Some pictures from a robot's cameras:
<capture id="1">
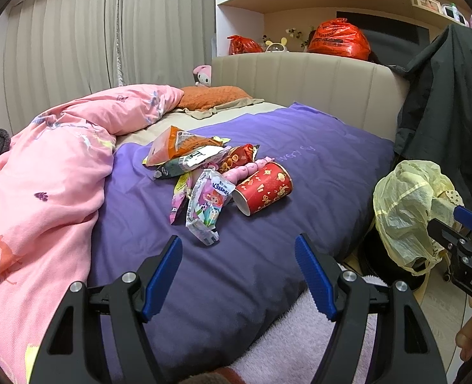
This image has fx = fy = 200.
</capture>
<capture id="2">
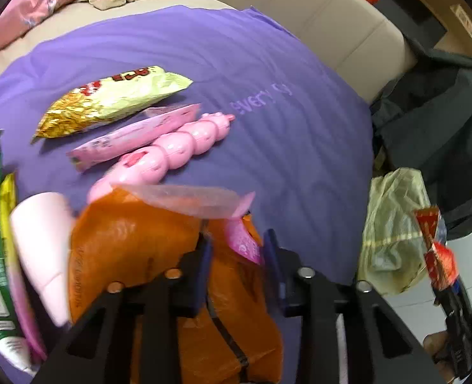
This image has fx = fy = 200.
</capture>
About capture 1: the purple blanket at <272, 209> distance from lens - 0.326 meters
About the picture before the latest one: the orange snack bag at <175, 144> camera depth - 0.351 meters
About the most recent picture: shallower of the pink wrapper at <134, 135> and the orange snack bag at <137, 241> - The orange snack bag
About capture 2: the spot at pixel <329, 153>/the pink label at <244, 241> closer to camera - The pink label at <244, 241>
